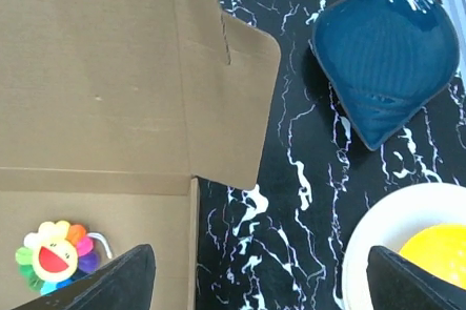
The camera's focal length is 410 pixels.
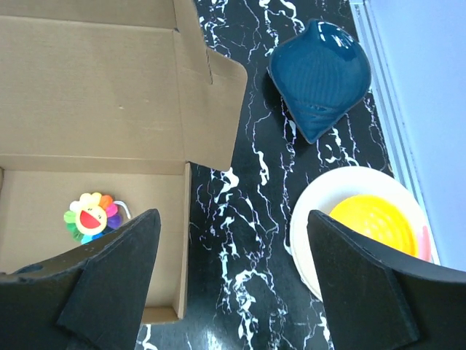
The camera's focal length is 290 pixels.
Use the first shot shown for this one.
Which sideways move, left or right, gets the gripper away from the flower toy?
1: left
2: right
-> 2
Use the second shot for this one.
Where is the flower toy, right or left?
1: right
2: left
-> 2
